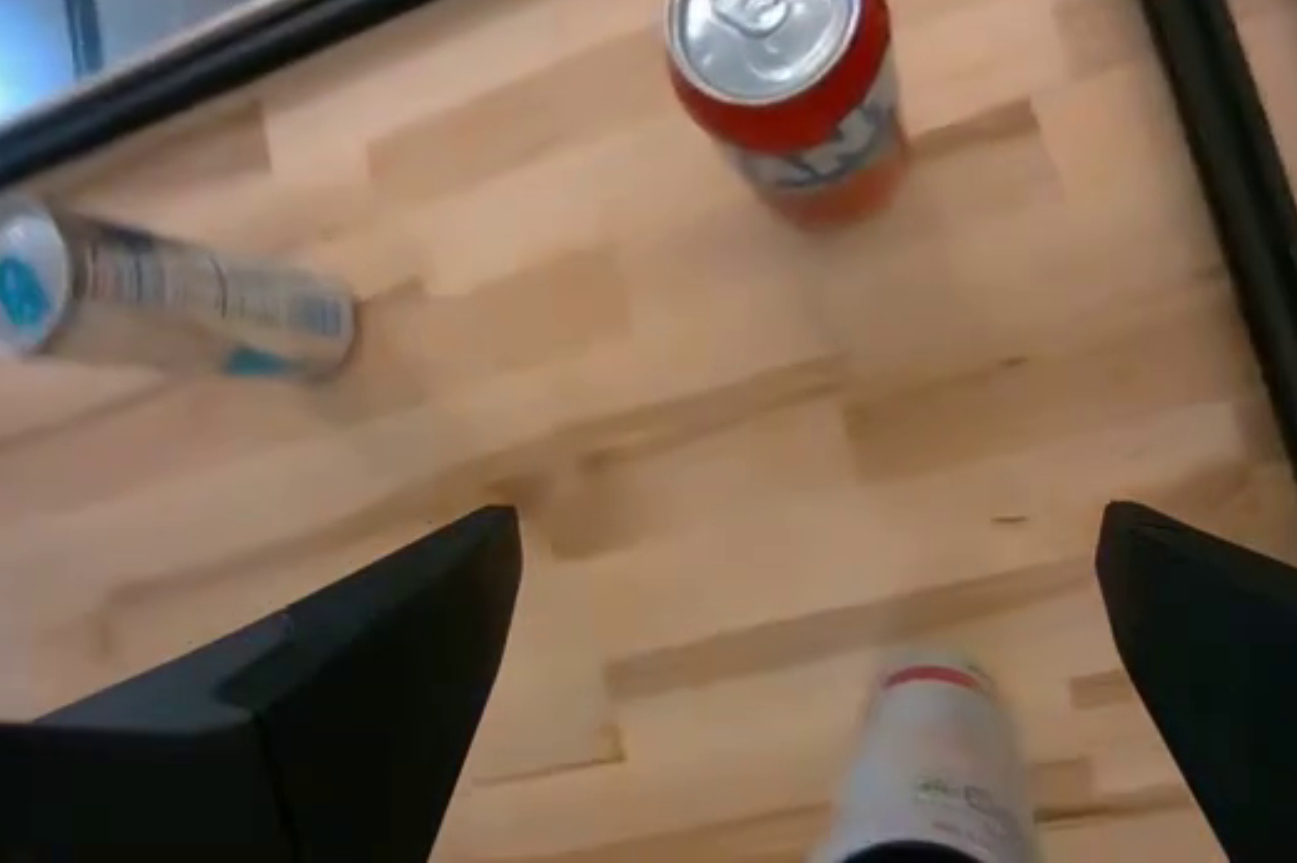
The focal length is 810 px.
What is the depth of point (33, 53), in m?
0.440
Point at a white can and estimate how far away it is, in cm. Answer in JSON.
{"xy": [924, 764], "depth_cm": 20.7}
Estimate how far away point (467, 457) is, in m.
0.375
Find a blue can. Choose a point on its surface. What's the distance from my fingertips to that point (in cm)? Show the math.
Where the fingertips would meet: pixel (828, 555), depth: about 10.9 cm
Blue can: pixel (155, 290), depth: about 28.8 cm
Forward = object depth - fingertip depth = 28.8 - 10.9 = 17.9 cm
Right of the fingertips: about -22.3 cm
Down from the fingertips: about -6.4 cm
Total distance = sqrt(forward^2 + right^2 + down^2) = sqrt(17.9^2 + (-22.3)^2 + (-6.4)^2) = 29.3 cm
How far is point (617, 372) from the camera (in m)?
0.360
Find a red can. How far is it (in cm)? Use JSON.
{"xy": [789, 78], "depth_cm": 22.0}
